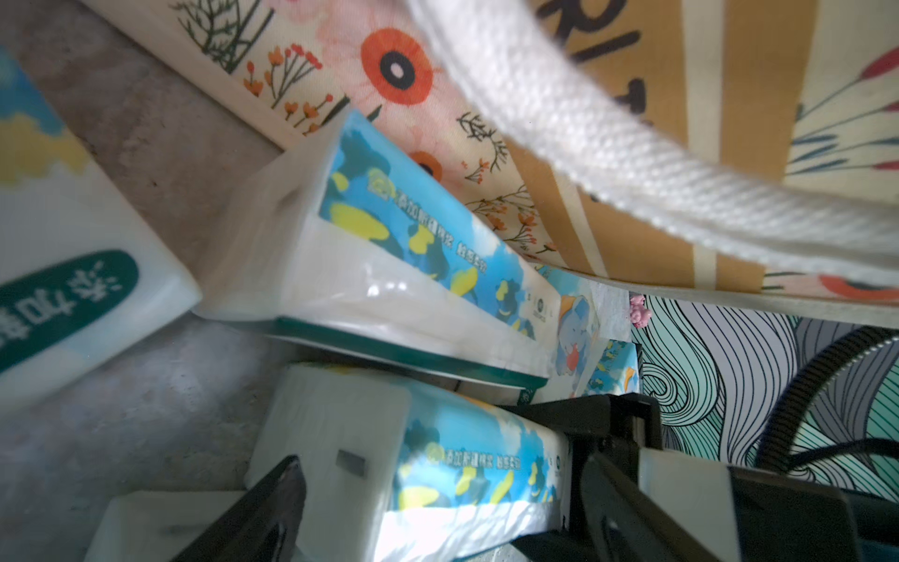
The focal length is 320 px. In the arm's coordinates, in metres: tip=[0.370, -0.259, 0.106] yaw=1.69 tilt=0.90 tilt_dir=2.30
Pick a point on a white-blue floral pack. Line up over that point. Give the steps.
White-blue floral pack: pixel (435, 476)
Going straight down, the gripper lands at: (431, 457)
Error right in the image ≈ 0.002 m
Error up in the image ≈ -0.006 m
Image right, in the arm's axes = (cos(yaw), sin(yaw)) = (cos(1.69), sin(1.69)) = (-0.119, 0.993)
Image up, in the arm's axes = (-sin(yaw), cos(yaw)) = (-0.993, -0.119)
Move = error right * image right + error up * image up = 0.002 * (-0.119, 0.993) + (-0.006) * (-0.993, -0.119) = (0.006, 0.003) m
Target = tip + move = (0.370, -0.259) + (0.006, 0.003) = (0.376, -0.256) m
Length of the move = sqrt(0.006^2 + 0.003^2) = 0.007 m
Lined up already (within 0.02 m)? 0.007 < 0.02, so yes
